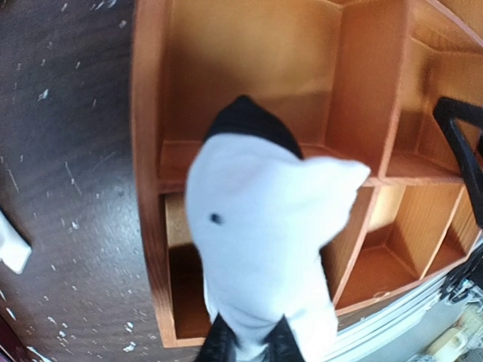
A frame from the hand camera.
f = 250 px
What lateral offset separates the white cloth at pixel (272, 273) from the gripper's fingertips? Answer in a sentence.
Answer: Compared with the fingertips, the white cloth at pixel (272, 273) sits off to the side by 0.6 cm right.
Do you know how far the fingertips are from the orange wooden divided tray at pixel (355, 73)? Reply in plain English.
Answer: Straight-line range from the fingertips to the orange wooden divided tray at pixel (355, 73): 11.7 cm.
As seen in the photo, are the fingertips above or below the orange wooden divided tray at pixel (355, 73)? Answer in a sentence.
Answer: The fingertips appear below the orange wooden divided tray at pixel (355, 73) in the photo.
